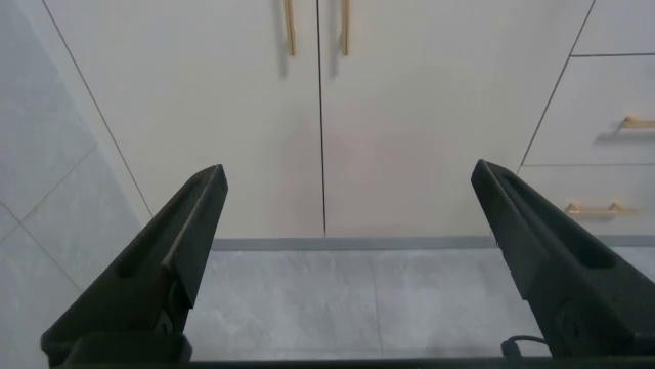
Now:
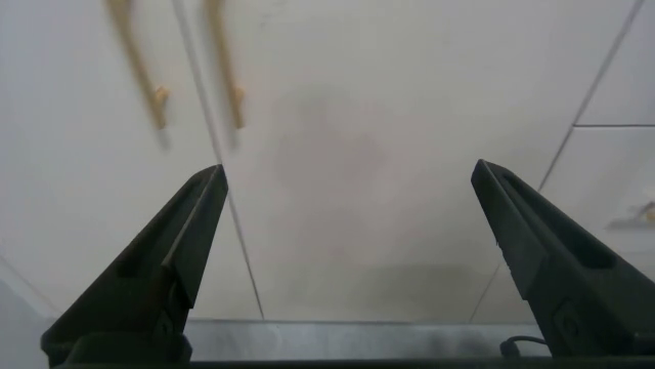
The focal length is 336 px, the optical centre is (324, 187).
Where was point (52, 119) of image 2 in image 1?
[215, 52]
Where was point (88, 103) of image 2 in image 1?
[243, 39]
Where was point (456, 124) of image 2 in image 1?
[485, 54]
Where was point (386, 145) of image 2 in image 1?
[437, 70]
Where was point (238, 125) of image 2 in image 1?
[344, 53]
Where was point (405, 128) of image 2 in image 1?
[451, 57]
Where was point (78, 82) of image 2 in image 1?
[241, 23]
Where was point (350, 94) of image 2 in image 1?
[418, 32]
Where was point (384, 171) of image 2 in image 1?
[433, 91]
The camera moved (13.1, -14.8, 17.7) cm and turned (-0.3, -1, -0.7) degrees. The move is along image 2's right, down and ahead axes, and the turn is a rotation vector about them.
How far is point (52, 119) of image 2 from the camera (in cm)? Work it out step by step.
In image 1: (215, 52)
Lens distortion: small
Corrected for the turn = (215, 52) rotated by (0.3, 1, 0.7) degrees = (223, 49)
Disparity in x = 223 - 52 = 171 px
Pixels from centre = 223 - 324 = -101 px
Depth = (focal length · move right - pixels from centre · move ahead) / disparity = (336 · 13.1 - (-101) · 17.7) / 171 = (4401.6 - (-1787.7)) / 171 = 6189.3 / 171 = 36.2 cm
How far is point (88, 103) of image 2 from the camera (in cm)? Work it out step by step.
In image 1: (243, 39)
Lens distortion: small
Corrected for the turn = (243, 39) rotated by (0.3, 1, 0.7) degrees = (251, 37)
Disparity in x = 251 - 88 = 163 px
Pixels from centre = 251 - 324 = -73 px
Depth = (focal length · move right - pixels from centre · move ahead) / disparity = (336 · 13.1 - (-73) · 17.7) / 163 = (4401.6 - (-1292.1)) / 163 = 5693.7 / 163 = 34.9 cm
